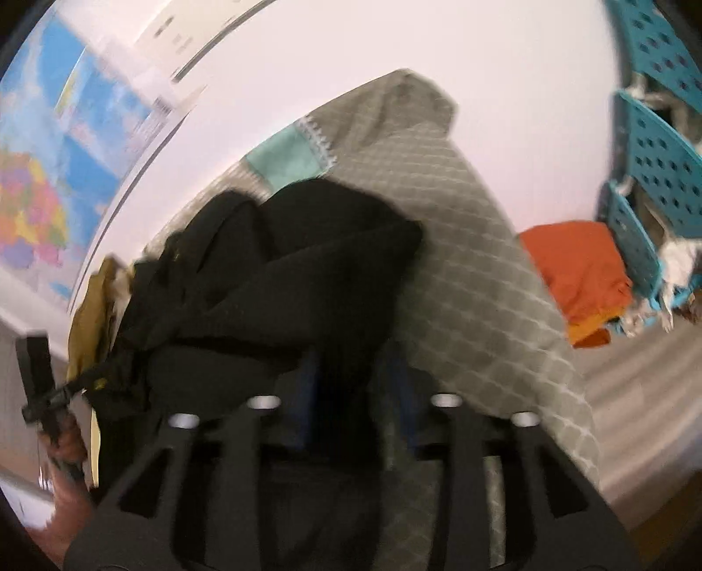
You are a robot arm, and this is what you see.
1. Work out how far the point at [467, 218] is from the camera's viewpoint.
The depth is 140 millimetres.
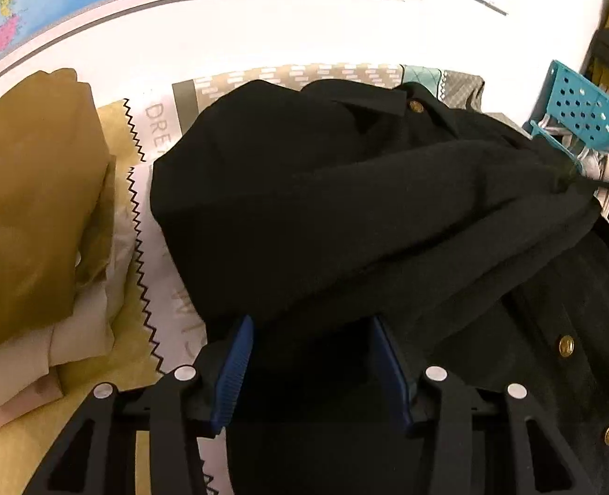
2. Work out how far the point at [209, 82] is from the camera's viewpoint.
The depth is 243 millimetres.
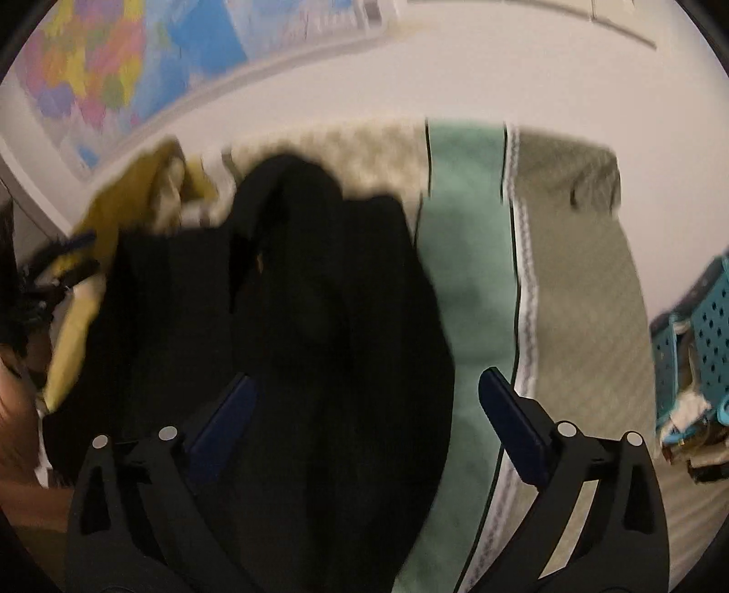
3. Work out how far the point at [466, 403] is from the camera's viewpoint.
The depth is 164 millimetres.
